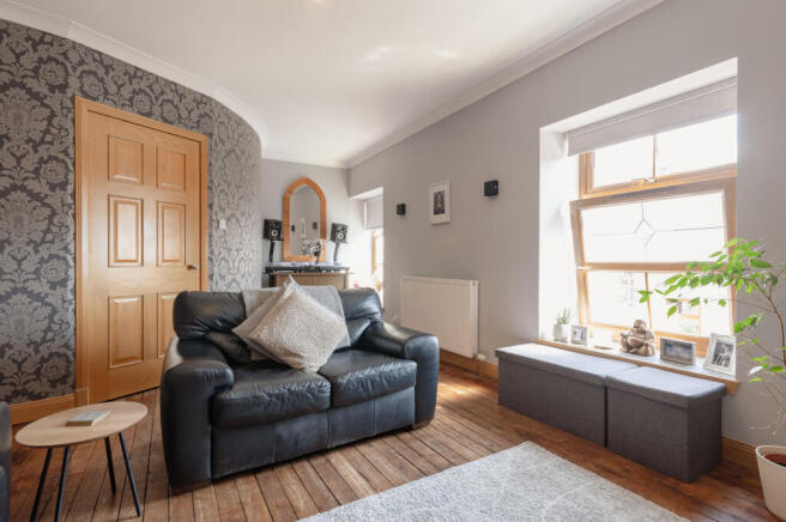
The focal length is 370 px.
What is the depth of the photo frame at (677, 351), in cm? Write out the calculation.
Edges: (659, 349), (695, 355)
Physical span ≈ 21.0 cm
Span in the image = sqrt((695 - 659)^2 + (355 - 349)^2) = 36 px
Depth = focal length * physical span / span in the image = 370 * 21.0 / 36 = 215.8 cm
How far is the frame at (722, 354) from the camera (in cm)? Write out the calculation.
Edges: (720, 334), (720, 373)
Physical span ≈ 20.6 cm
Span in the image = 373 - 334 = 39 px
Depth = focal length * physical span / span in the image = 370 * 20.6 / 39 = 195.4 cm
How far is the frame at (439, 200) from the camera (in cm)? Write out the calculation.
Edges: (439, 182), (440, 223)
Physical span ≈ 40.6 cm
Span in the image = sqrt((440 - 439)^2 + (223 - 182)^2) = 41 px
Depth = focal length * physical span / span in the image = 370 * 40.6 / 41 = 366.4 cm
